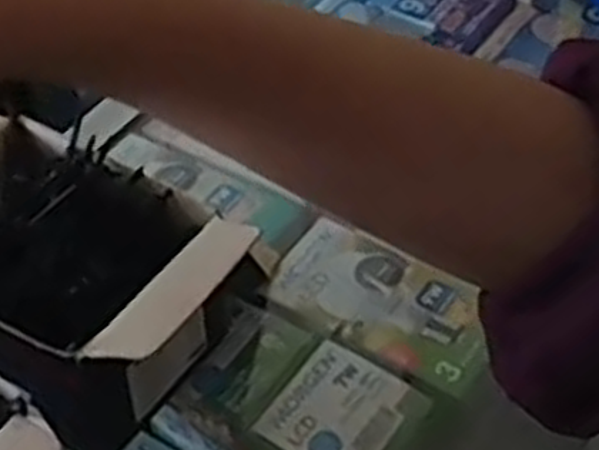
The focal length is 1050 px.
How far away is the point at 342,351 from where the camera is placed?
49.2 centimetres

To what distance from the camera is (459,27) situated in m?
0.776

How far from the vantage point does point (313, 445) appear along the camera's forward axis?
460 millimetres

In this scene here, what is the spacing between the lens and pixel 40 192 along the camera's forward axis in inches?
16.96

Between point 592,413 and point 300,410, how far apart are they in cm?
19.6

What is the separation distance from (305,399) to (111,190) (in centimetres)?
12.9

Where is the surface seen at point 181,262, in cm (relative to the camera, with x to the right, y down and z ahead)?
(-4.6, 1.5, 40.8)

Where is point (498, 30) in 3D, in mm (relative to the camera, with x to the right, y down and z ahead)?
(150, -147, 795)

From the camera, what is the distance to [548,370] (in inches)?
12.00

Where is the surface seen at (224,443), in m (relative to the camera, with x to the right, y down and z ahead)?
(-0.035, 0.103, 0.488)

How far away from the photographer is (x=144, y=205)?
0.448 metres

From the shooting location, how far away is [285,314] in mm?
512

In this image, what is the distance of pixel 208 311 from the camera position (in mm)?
469

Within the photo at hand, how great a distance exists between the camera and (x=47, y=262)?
1.375 ft
